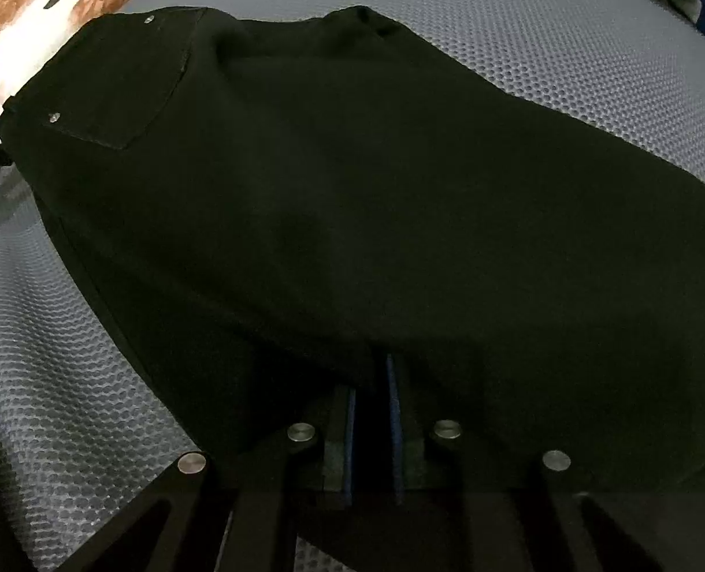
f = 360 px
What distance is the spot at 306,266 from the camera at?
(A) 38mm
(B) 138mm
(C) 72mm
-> (B) 138mm
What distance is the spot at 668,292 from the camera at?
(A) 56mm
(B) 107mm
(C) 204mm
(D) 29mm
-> (B) 107mm
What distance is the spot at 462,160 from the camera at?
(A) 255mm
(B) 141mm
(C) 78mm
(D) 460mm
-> (B) 141mm
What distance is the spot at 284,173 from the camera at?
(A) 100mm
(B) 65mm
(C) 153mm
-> (C) 153mm
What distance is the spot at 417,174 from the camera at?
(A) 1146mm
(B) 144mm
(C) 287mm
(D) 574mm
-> (B) 144mm
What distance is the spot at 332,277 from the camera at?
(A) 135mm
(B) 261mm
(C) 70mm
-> (A) 135mm
